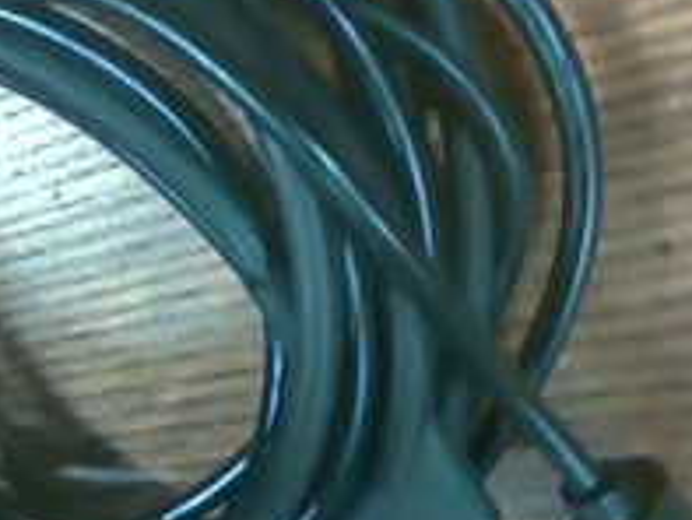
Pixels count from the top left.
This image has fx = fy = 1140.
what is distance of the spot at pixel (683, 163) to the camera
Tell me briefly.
Looks like 11.8 cm.
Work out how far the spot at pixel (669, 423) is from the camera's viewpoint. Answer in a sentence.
I'd say 12.7 cm.
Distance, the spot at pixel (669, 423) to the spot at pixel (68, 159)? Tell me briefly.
Close to 6.9 cm.
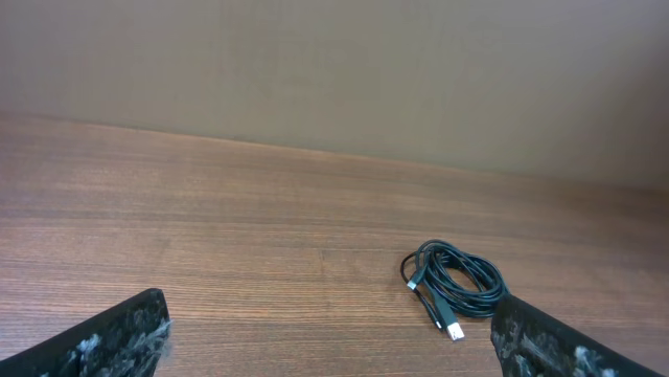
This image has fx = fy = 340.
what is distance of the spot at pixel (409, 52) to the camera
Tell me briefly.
Looks like 57.9 cm.
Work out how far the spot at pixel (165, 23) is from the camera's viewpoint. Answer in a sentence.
I'd say 50.7 cm.
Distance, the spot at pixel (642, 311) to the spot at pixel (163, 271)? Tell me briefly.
Close to 54.5 cm.
